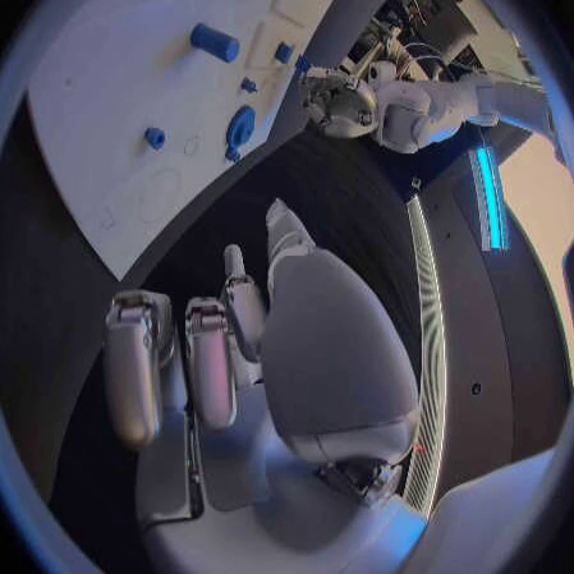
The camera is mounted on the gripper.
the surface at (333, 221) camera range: 1150 mm
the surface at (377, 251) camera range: 1369 mm
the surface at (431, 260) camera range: 1645 mm
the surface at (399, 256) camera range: 1604 mm
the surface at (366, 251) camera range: 1267 mm
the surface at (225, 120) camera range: 184 mm
